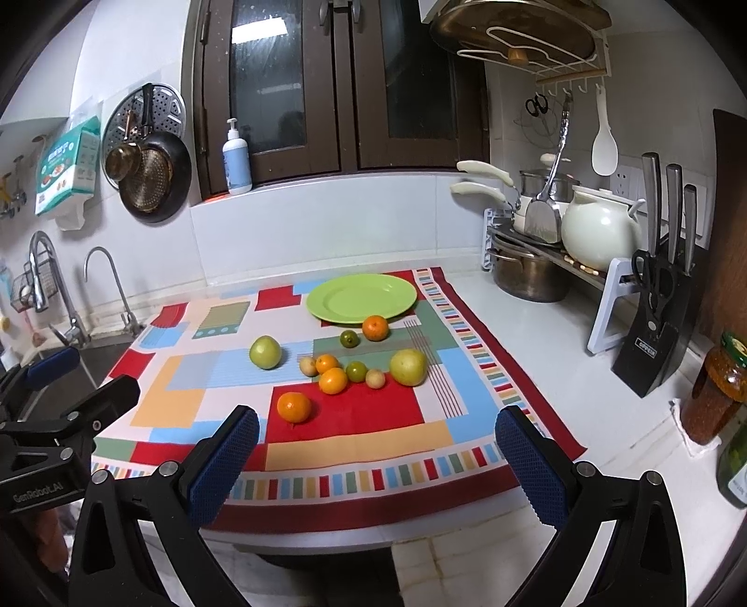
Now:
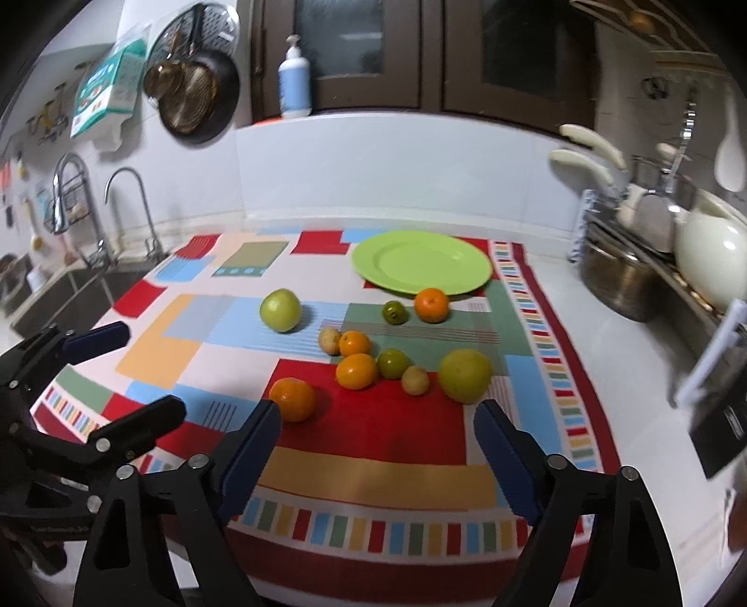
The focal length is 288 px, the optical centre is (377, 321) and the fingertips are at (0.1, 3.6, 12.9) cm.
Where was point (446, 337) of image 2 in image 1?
[391, 348]
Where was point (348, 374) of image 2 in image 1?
[328, 383]
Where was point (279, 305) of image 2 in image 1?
[265, 348]
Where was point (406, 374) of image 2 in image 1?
[368, 375]
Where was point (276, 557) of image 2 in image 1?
[312, 513]
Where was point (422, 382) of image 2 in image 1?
[380, 378]
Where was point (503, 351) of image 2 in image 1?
[436, 348]
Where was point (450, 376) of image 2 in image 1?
[398, 369]
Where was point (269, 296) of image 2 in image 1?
[255, 343]
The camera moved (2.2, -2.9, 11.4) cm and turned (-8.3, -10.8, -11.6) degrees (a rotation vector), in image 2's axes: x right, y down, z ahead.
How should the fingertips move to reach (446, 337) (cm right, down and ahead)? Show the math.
Same point in image 1: (391, 348)
Lens distortion: small
Without the rotation = (391, 348) rotated by (8.3, 10.8, 11.6) degrees = (444, 314)
Parallax in y = 314 - 337 = -23 px
Pixels from centre = 314 - 321 = -7 px
Depth = (focal length * move down - pixels from centre * move ahead) / parallax = (288 * (-2.9) - (-7) * 11.4) / (-23) = (-835.2 - (-79.8)) / (-23) = -755.4 / (-23) = 32.8 cm
Right of the camera = (x - centre x) * depth / focal length = (446 - 377) * 32.8 / 288 = 7.9 cm
Down from the camera = (y - centre y) * depth / focal length = (337 - 321) * 32.8 / 288 = 1.8 cm
From the fingertips = (right, down, depth) - fingertips = (7.9, 1.8, 32.8) - (0.1, 3.6, 12.9) = (7.8, -1.8, 19.9) cm
If I closed now, would that point be between the fingertips? no
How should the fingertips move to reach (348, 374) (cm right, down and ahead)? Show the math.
Same point in image 1: (328, 383)
Lens distortion: small
Without the rotation = (328, 383) rotated by (8.3, 10.8, 11.6) degrees = (376, 335)
Parallax in y = 335 - 374 = -39 px
Pixels from centre = 335 - 321 = 14 px
Depth = (focal length * move down - pixels from centre * move ahead) / parallax = (288 * (-2.9) - 14 * 11.4) / (-39) = (-835.2 - 159.6) / (-39) = -994.8 / (-39) = 25.5 cm
Right of the camera ≈ -2.7 cm
Down from the camera ≈ 4.8 cm
From the fingertips = (right, down, depth) - fingertips = (-2.7, 4.8, 25.5) - (0.1, 3.6, 12.9) = (-2.8, 1.2, 12.6) cm
If I closed now, would that point be between the fingertips? no
